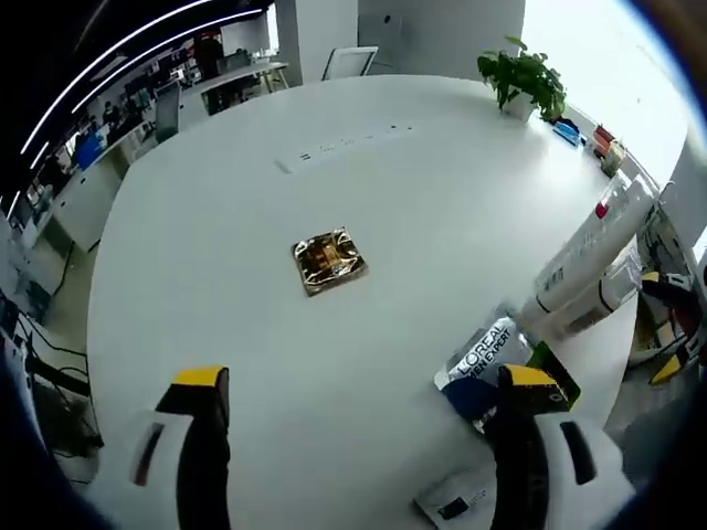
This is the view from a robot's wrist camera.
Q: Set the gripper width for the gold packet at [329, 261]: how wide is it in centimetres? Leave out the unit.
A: 6.2
